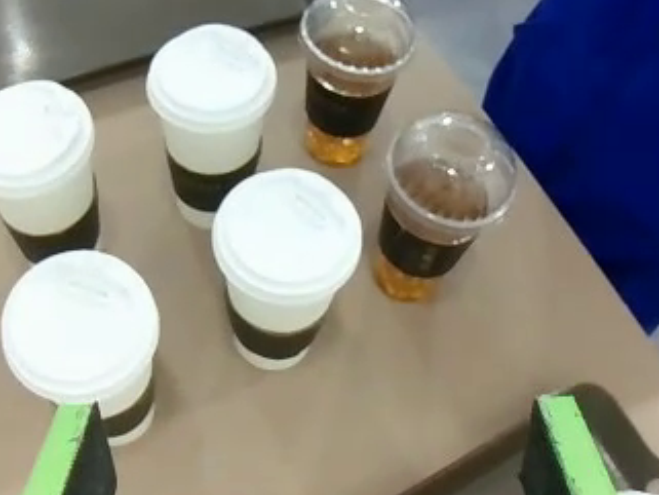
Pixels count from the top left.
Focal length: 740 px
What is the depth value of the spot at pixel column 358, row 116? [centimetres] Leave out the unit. 59.9
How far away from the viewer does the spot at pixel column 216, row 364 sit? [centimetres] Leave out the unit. 56.6
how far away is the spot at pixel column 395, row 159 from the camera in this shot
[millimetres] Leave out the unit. 499
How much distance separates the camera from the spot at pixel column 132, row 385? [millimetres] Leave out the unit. 404
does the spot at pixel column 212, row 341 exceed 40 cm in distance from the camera Yes.
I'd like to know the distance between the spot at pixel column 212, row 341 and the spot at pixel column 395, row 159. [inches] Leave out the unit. 8.1
